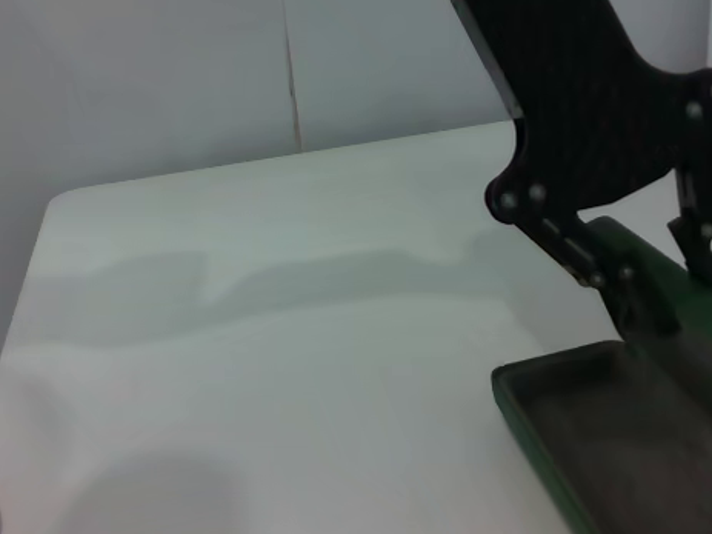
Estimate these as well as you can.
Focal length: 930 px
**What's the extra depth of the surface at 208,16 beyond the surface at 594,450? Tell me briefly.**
35.4 cm farther.

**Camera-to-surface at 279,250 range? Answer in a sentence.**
It's about 64.9 cm away.

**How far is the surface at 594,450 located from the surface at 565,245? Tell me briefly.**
Roughly 9.6 cm.

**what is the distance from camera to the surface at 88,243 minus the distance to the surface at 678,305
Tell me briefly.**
by 27.5 cm

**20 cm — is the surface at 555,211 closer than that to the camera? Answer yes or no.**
No.

